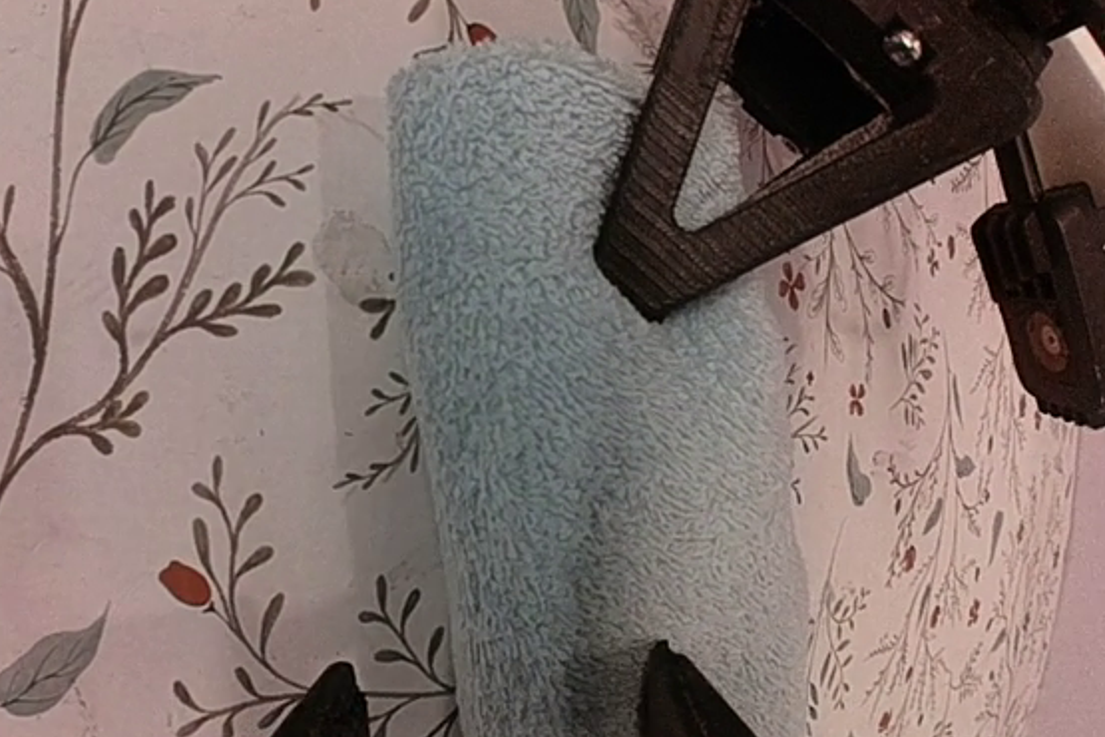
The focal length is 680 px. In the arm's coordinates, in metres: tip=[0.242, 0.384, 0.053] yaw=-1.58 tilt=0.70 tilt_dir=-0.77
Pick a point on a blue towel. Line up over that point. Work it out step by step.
Blue towel: at (608, 453)
Where the gripper would land: (473, 666)
Gap right in the picture ≈ 0.019 m
Gap up in the picture ≈ 0.035 m
Picture right, in the arm's axes = (cos(yaw), sin(yaw)) = (cos(-1.58), sin(-1.58)) = (-0.009, -1.000)
Picture up, in the arm's axes = (-sin(yaw), cos(yaw)) = (1.000, -0.009)
Move = gap right * picture right + gap up * picture up = 0.019 * (-0.009, -1.000) + 0.035 * (1.000, -0.009) = (0.035, -0.019) m
New position = tip + move = (0.242, 0.384) + (0.035, -0.019) = (0.277, 0.365) m
Distance to move = sqrt(0.035^2 + (-0.019)^2) = 0.040 m
Lined up to begin with (within 0.02 m)? 0.040 >= 0.02, so no
